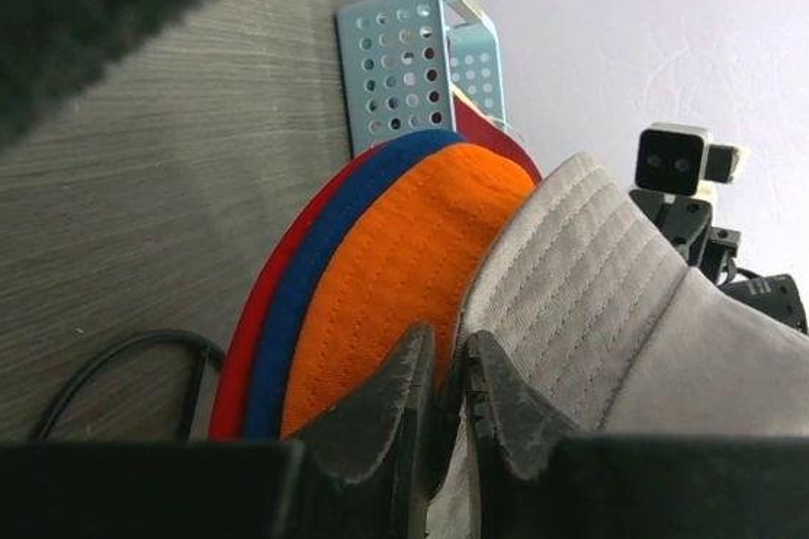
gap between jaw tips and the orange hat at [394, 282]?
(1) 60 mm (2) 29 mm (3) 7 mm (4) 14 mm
2

